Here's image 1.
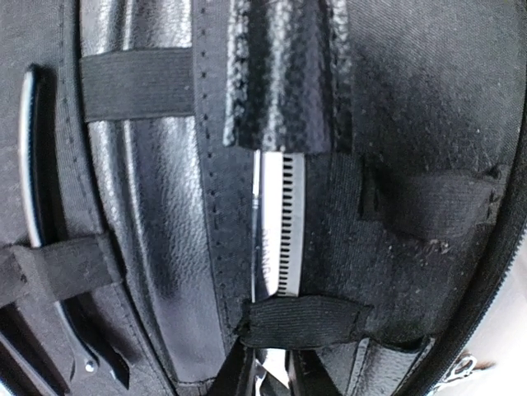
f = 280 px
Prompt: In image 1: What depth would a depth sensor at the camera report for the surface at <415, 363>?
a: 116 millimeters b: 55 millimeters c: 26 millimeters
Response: a

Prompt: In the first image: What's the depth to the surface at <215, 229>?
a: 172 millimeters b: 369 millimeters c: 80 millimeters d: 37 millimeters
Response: c

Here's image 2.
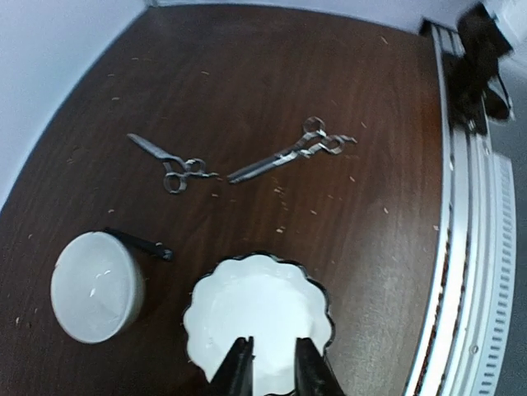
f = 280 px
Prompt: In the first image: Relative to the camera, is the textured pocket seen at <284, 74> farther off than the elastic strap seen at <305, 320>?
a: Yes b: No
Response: b

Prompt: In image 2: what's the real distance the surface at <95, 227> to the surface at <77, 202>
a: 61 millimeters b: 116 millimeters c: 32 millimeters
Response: a

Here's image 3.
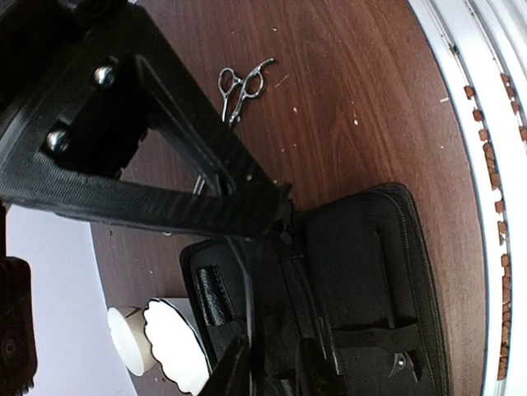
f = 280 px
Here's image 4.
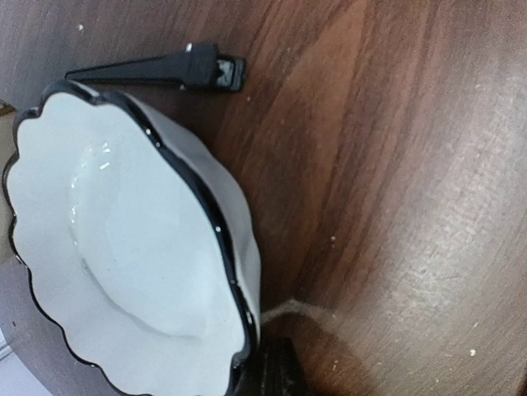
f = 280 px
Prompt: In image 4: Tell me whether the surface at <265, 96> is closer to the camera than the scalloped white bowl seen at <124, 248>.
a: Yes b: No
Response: a

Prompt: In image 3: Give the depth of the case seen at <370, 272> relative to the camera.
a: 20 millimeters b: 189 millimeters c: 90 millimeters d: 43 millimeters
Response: b

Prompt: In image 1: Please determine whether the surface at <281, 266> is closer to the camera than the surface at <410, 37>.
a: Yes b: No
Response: b

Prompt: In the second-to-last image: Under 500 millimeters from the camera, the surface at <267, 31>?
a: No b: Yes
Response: b

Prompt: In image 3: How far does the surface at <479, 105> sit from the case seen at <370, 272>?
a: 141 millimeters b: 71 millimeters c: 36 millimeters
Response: a

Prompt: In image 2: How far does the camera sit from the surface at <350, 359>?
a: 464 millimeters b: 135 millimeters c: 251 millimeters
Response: c

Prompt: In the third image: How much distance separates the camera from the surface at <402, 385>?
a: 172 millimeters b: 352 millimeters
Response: a

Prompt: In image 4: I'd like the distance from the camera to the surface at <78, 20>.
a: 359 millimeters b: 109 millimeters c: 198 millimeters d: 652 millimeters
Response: b

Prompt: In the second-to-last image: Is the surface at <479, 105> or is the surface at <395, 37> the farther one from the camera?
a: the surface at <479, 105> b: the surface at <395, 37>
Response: b

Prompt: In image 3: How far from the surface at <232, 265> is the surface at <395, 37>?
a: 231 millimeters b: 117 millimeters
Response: a

